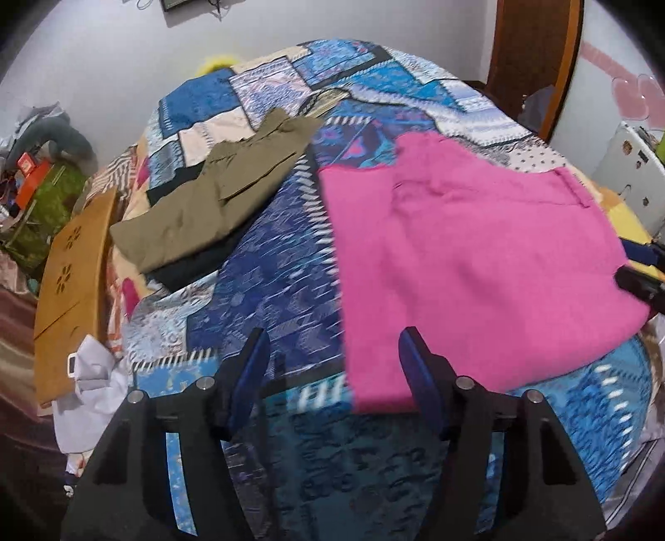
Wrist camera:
Q1. Need depth of the point at 348,296 from the camera.
A1. 14.5 cm

Q2. How far does the camera sit from the point at 232,281?
A2. 21.2 cm

Q3. Depth order question: does the point at 211,313 come after the point at 423,345 going away from the camera?
A3. Yes

Q4. What's the depth of the point at 347,343 in this frame?
A4. 13.4 cm

Q5. Let me know the depth of the point at 187,180.
A5. 37.8 cm

